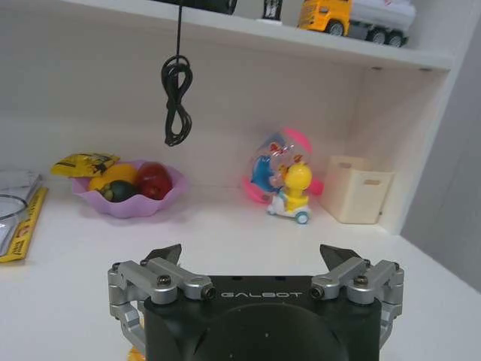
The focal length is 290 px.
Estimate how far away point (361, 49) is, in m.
0.436
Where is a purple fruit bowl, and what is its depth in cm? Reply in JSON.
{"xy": [128, 192], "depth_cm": 51.4}
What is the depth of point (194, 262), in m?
0.431
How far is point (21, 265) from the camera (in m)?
0.369
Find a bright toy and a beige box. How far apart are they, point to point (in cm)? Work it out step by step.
Bright toy: at (288, 180), depth: about 57.5 cm
Beige box: at (363, 199), depth: about 59.0 cm
Gap across the image: about 15.9 cm
Depth gap = 59.0 - 57.5 = 1.5 cm
Straight-line distance = sqrt(gap across the image^2 + depth gap^2) = sqrt(15.9^2 + 1.5^2) = 16.0 cm
